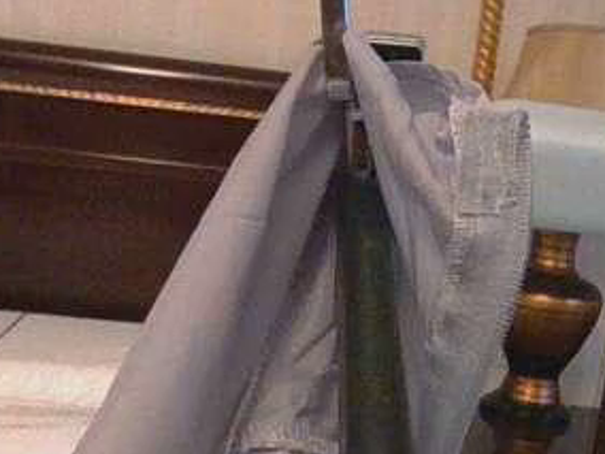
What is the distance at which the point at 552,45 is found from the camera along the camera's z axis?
150.3cm

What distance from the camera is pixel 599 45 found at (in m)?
1.47

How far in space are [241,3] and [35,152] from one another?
0.51 meters

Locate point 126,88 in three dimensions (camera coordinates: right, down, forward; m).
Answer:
(-0.345, -0.269, 1.703)

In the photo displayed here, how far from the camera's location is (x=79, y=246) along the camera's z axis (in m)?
1.73

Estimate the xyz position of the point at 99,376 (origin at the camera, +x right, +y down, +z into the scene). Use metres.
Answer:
(-0.318, 0.235, 1.311)

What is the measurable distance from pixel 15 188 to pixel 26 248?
121 millimetres

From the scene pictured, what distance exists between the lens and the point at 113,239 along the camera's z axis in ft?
5.69

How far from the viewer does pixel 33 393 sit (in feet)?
4.19

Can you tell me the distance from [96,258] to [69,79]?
35.6 cm

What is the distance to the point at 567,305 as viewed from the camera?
150.4 cm

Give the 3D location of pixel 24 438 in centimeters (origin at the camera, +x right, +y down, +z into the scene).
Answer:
(-32.9, 25.0, 98.2)

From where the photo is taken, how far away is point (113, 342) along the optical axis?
4.927ft

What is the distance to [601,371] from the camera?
1.85 meters

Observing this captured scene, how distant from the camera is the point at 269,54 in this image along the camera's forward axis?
1.77 m
